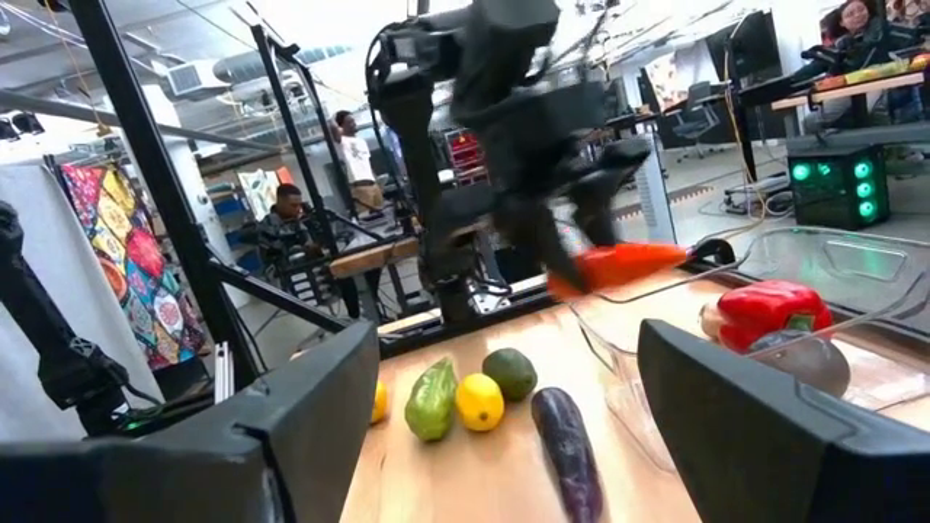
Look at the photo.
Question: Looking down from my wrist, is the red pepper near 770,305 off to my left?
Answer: No

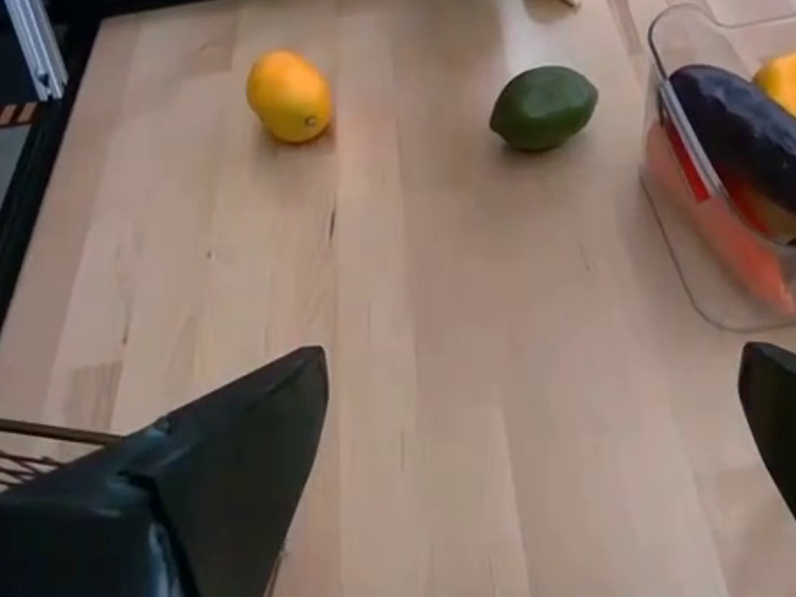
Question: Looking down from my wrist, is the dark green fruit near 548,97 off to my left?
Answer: No

